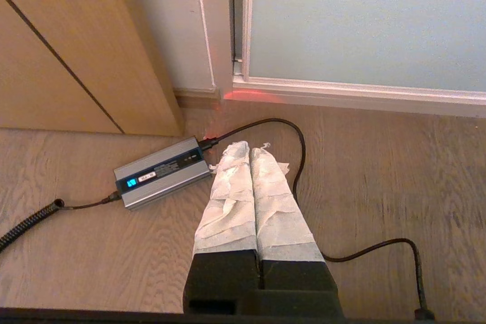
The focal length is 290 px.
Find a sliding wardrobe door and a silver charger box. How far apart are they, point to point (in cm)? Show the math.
Sliding wardrobe door: at (371, 41), depth ≈ 60.3 cm
Silver charger box: at (161, 173), depth ≈ 71.7 cm
Gap in the image plane ≈ 53.1 cm
Depth gap = 71.7 - 60.3 = 11.4 cm
Distance = √(gap in the image plane² + depth gap²) = √(53.1² + 11.4²) = 54.3 cm
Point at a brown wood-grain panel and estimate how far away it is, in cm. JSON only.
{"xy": [42, 62], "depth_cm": 52.1}
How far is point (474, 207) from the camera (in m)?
0.706
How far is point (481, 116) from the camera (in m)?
0.778
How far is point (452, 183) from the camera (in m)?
0.727
